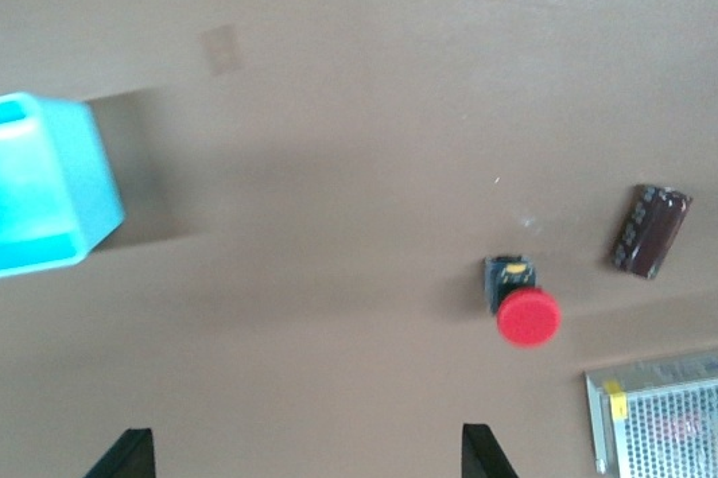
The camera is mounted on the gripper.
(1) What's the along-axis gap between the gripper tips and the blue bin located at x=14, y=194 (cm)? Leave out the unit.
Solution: 24.5
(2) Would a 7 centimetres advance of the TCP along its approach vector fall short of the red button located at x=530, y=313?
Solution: yes
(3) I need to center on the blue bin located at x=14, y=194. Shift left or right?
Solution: left
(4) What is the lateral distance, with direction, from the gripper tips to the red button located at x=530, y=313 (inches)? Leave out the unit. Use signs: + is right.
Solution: 4.9
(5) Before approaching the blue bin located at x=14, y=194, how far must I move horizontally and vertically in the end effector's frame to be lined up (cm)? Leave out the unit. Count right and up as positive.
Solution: -24.6, 7.8
